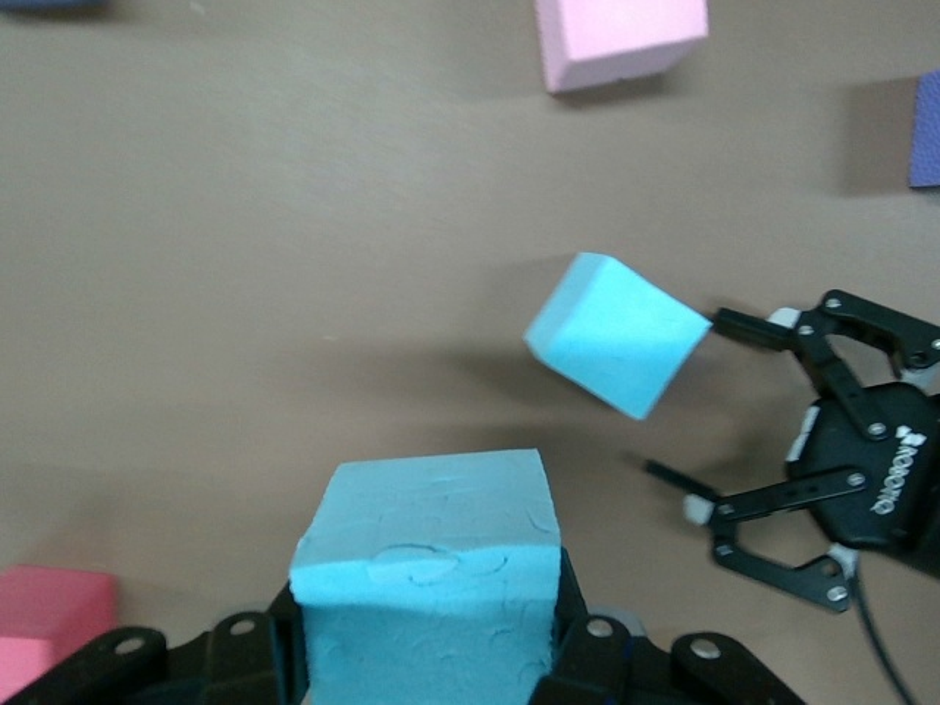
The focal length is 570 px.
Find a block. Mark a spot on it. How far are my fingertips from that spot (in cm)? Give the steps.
Where the fingertips would meet: pixel (438, 574), depth ≈ 16.4 cm
Block: pixel (426, 569), depth ≈ 12.2 cm
Ahead = object depth − fingertip depth = 12.2 − 16.4 = -4.2 cm
Right of the fingertips ≈ 0.0 cm
Down from the fingertips ≈ -1.7 cm
Straight-line distance = √(ahead² + right² + down²) = √((-4.2)² + 0.0² + (-1.7)²) = 4.5 cm
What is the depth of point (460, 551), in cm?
12.2
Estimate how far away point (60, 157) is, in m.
0.300
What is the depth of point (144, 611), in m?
0.355
